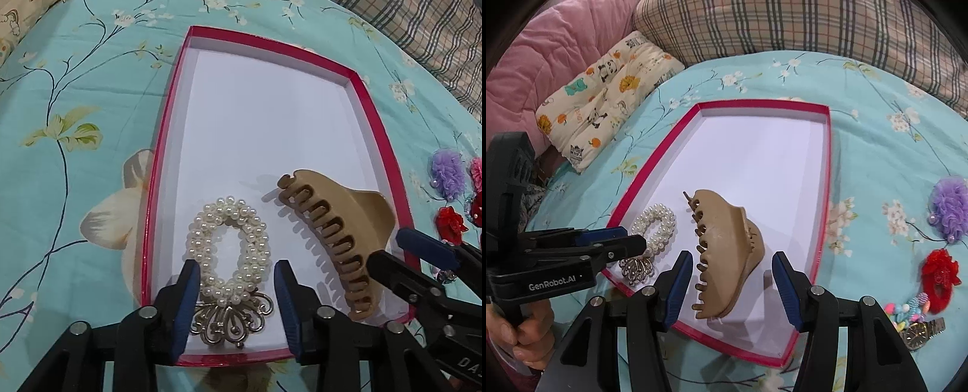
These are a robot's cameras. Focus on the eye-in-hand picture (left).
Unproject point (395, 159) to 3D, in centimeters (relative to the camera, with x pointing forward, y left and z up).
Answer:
(20.2, -15.4, 3.8)

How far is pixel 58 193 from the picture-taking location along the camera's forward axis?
0.434 ft

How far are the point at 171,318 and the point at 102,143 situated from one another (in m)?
0.141

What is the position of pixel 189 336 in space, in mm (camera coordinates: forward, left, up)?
(120, 30, -81)

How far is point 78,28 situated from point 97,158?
0.205 meters

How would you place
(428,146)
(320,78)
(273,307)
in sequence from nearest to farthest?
(273,307)
(320,78)
(428,146)

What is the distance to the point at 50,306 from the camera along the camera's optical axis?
10.1 cm

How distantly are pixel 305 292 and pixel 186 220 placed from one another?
0.089m

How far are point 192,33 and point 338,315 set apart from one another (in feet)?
0.884

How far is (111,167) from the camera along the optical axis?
0.498 feet

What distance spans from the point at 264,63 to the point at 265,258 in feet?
0.705

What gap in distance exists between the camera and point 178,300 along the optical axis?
3.36 inches

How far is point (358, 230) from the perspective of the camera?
0.500ft

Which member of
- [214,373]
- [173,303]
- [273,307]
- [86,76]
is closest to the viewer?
[173,303]

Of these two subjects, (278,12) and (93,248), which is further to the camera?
(278,12)

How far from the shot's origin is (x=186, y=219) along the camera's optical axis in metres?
0.151

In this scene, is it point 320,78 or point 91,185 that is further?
point 320,78

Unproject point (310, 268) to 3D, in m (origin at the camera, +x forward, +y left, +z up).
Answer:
(0.162, -0.050, -0.051)

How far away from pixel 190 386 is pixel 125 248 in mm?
92

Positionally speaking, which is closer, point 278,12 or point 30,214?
point 30,214

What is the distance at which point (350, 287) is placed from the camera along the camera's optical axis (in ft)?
0.483

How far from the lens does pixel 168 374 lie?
0.104m

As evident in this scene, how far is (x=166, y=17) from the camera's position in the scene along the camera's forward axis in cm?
22.5
